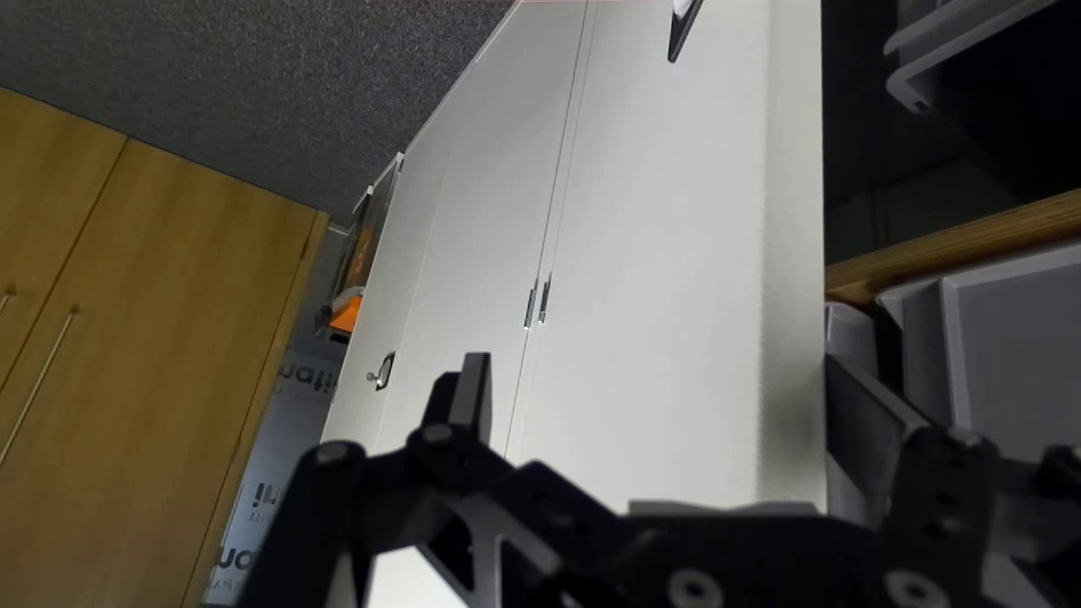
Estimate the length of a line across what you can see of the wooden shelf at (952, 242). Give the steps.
Physical size ≈ 3.0 cm
Opposite edges: (948, 228), (961, 269)
Apparent size = √((961 - 948)² + (269 - 228)²) = 43 px
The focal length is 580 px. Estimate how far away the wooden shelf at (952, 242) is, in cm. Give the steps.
Depth = focal length · physical size / apparent size = 580 · 3.0 / 43 = 40.5 cm
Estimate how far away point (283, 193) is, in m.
2.867
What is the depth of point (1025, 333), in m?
0.347
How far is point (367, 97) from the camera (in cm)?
205.3
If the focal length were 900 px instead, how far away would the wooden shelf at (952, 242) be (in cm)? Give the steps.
Depth = focal length · physical size / apparent size = 900 · 3.0 / 43 = 62.8 cm
